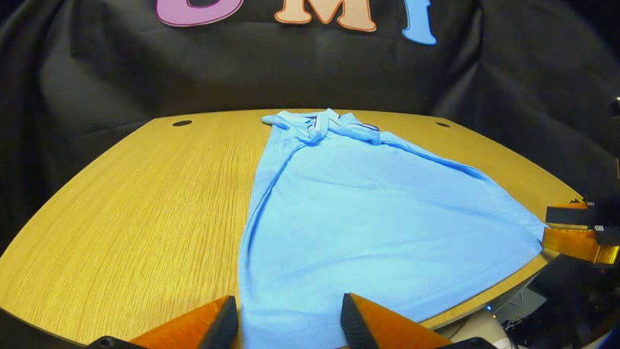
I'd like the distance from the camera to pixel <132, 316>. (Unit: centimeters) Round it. 12
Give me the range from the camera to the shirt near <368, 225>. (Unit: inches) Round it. 9
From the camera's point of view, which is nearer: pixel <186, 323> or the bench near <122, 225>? pixel <186, 323>
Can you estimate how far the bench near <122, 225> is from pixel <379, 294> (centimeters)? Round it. 27
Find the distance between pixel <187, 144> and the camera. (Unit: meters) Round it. 0.43
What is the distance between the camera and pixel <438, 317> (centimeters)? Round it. 14
